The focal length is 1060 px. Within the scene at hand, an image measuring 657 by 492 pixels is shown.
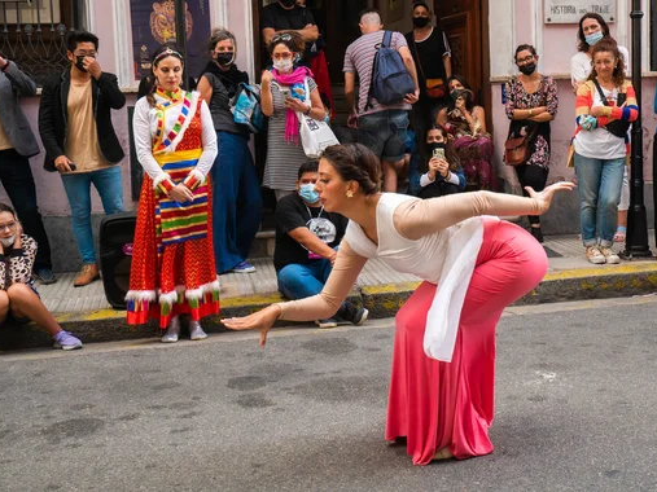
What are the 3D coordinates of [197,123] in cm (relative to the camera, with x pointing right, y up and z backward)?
(-89, 83, -713)

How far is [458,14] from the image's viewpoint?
10.5m

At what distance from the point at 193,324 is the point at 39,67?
3234 millimetres

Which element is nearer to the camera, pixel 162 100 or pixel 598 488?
pixel 598 488

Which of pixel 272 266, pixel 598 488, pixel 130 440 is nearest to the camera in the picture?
pixel 598 488

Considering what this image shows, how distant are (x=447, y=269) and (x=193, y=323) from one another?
127 inches

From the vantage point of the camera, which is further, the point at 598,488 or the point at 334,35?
the point at 334,35

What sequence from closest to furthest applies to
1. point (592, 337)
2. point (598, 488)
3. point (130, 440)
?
point (598, 488)
point (130, 440)
point (592, 337)

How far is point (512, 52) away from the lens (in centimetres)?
988

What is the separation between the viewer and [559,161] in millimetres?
10085

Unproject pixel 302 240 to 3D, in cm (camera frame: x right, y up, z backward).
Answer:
(-19, 4, -757)

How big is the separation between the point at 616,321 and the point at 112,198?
4.09 meters

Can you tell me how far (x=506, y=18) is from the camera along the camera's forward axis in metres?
9.84

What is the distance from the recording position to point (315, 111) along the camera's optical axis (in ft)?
28.2

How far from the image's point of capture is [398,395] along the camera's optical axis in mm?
4678

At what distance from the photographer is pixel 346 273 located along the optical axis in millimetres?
4674

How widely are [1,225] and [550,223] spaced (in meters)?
5.22

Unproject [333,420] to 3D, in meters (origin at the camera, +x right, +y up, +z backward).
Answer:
(0.03, -0.86, -5.21)

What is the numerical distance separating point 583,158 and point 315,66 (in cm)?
251

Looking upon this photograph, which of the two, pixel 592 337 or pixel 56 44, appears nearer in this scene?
pixel 592 337

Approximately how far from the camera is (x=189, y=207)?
23.2 ft

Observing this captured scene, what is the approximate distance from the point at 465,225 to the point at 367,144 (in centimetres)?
493

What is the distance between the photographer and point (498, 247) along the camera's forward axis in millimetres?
4548
